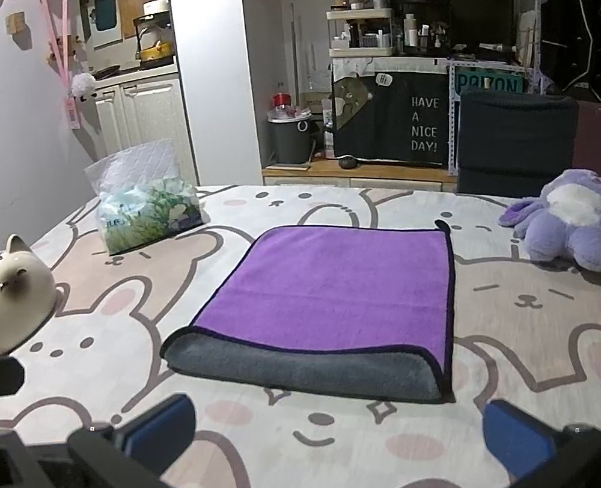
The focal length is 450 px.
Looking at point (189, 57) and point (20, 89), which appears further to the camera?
point (189, 57)

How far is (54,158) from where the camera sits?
1.203 metres

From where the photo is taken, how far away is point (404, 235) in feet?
2.164

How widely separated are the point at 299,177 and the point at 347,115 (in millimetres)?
443

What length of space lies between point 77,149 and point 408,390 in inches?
51.32

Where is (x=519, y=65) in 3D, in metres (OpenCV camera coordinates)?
(1.102, -0.966, 1.999)

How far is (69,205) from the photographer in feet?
4.197

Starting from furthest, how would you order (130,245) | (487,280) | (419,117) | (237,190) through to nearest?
(419,117)
(237,190)
(130,245)
(487,280)

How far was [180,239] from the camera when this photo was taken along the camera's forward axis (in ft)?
2.427

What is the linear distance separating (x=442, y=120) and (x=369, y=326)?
6.391ft

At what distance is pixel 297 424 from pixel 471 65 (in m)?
2.062

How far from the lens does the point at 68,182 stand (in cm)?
127.3

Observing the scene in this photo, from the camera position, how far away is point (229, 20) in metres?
2.155

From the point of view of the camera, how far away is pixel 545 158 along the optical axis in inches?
49.35

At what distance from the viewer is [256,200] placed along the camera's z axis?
844 millimetres

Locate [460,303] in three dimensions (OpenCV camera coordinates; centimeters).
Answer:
(19.2, 7.0, 51.1)

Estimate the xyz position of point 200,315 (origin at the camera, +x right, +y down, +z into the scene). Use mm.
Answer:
(-123, 86, 534)

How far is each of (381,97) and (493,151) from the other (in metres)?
1.065

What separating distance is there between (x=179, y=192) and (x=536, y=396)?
2.045ft

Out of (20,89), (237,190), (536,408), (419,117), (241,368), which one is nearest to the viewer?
(536,408)

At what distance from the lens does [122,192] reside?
0.715 meters

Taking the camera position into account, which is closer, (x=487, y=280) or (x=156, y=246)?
(x=487, y=280)
